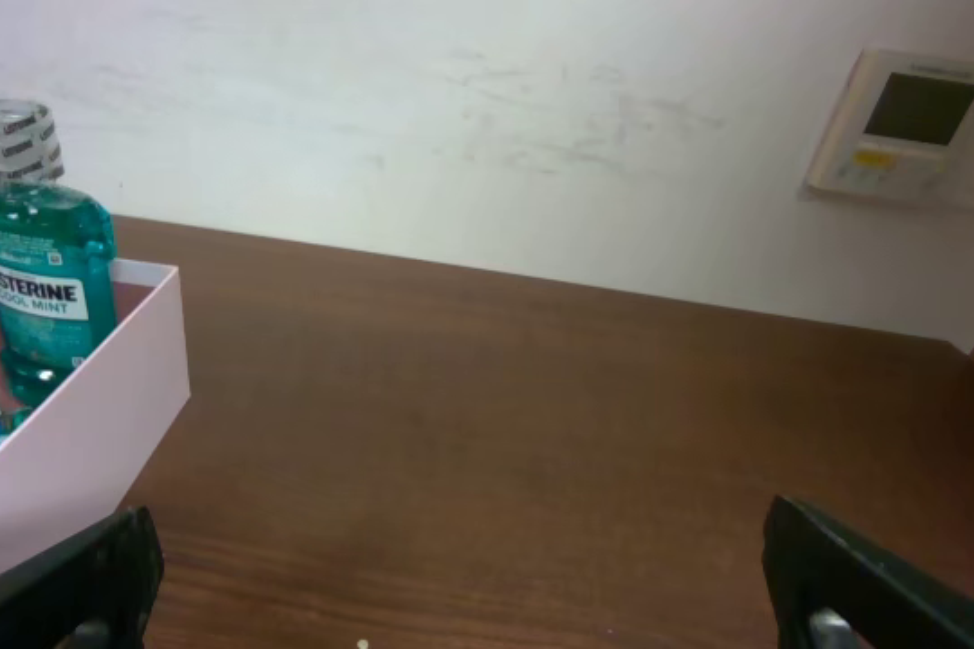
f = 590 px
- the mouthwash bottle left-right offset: 7.8 inches to the left
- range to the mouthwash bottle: 11.1 inches
